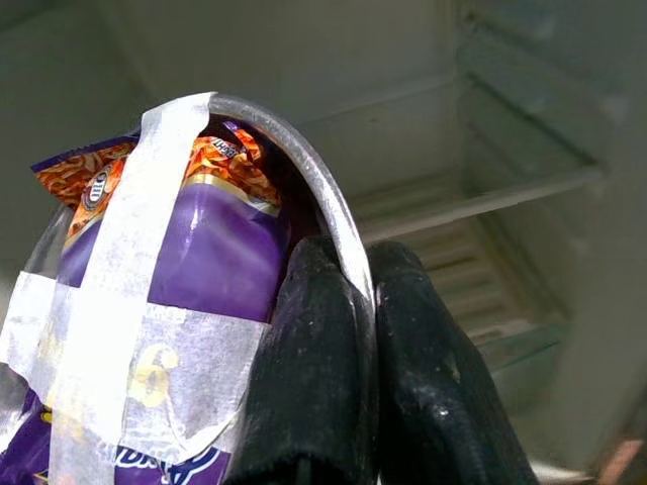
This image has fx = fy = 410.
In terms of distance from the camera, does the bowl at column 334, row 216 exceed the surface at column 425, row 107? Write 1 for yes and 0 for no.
0
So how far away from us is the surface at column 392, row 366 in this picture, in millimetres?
About 60 millimetres.
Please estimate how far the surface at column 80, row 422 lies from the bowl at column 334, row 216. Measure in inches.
About 3 inches.
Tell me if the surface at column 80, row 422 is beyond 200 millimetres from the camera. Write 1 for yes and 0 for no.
0
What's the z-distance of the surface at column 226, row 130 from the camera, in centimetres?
About 11 centimetres.
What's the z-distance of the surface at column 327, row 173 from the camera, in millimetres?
About 92 millimetres.
